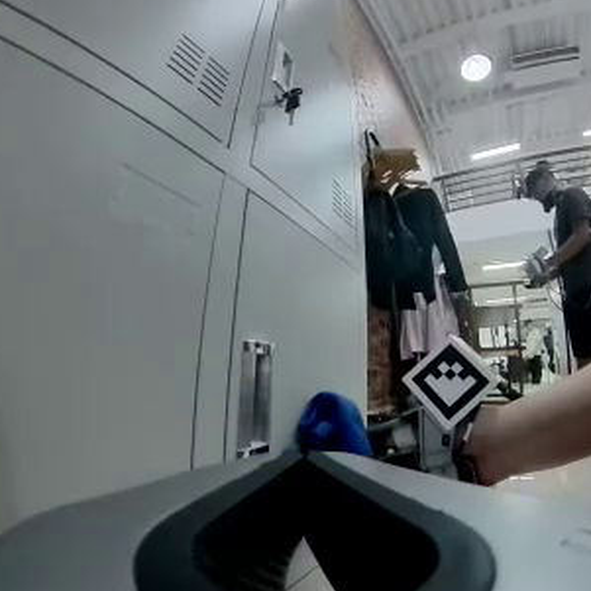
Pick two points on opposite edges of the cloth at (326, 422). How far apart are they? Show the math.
Physical span ≈ 6.8 cm
Endpoints: (299, 420), (364, 425)
Span in pixels = sqrt((364 - 299)^2 + (425 - 420)^2) = 65 px
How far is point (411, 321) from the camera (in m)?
1.41
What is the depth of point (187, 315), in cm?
21.1
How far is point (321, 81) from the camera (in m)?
0.48
